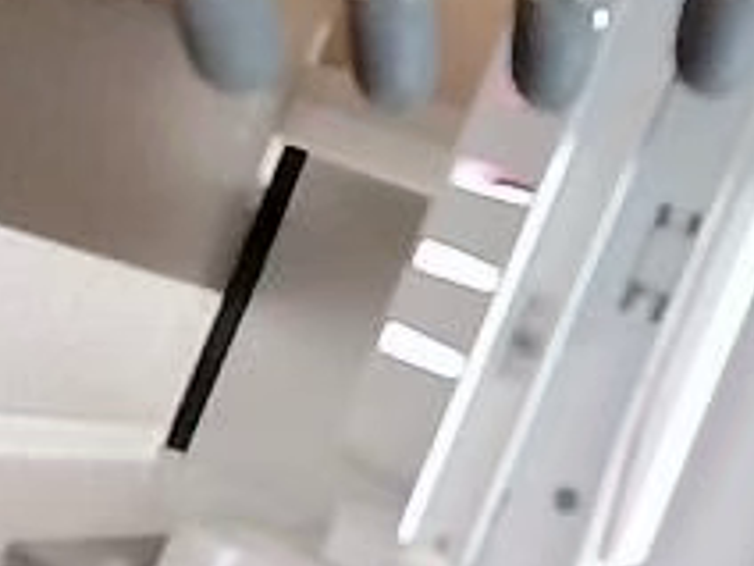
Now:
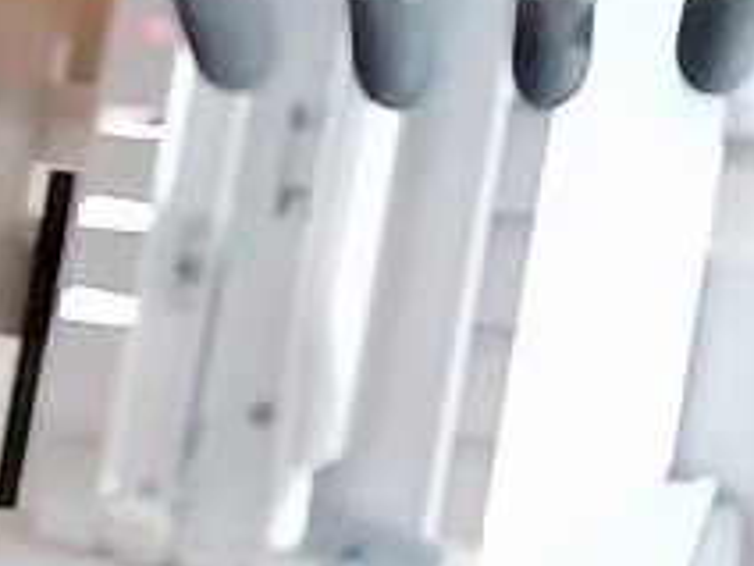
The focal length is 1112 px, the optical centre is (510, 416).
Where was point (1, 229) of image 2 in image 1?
[232, 192]
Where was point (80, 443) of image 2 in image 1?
[384, 481]
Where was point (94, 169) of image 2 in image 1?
[438, 212]
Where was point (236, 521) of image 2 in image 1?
out of view
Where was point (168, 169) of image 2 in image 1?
[529, 239]
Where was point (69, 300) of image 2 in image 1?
[389, 331]
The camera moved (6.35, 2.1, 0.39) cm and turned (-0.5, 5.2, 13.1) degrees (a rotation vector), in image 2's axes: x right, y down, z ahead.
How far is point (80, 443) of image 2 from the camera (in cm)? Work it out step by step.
In image 1: (384, 481)
Lens distortion: small
Without the rotation = (384, 481) rotated by (0.5, -5.2, -13.1) degrees = (299, 511)
Shift in x = 299 − 80 = 219 px
Pixels from centre = 299 − 510 = -211 px
Depth = (focal length × move right − pixels from centre × move ahead) ÷ shift = (1112 × 6.35 − (-211) × 0.39) ÷ 219 = (7061.2 − (-82.29)) ÷ 219 = 7143.49 ÷ 219 = 32.6 cm
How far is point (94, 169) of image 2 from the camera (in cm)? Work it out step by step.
In image 1: (438, 212)
Lens distortion: small
Without the rotation = (438, 212) rotated by (0.5, -5.2, -13.1) degrees = (290, 233)
Shift in x = 290 − 94 = 196 px
Pixels from centre = 290 − 510 = -220 px
Depth = (focal length × move right − pixels from centre × move ahead) ÷ shift = (1112 × 6.35 − (-220) × 0.39) ÷ 196 = (7061.2 − (-85.8)) ÷ 196 = 7147 ÷ 196 = 36.5 cm
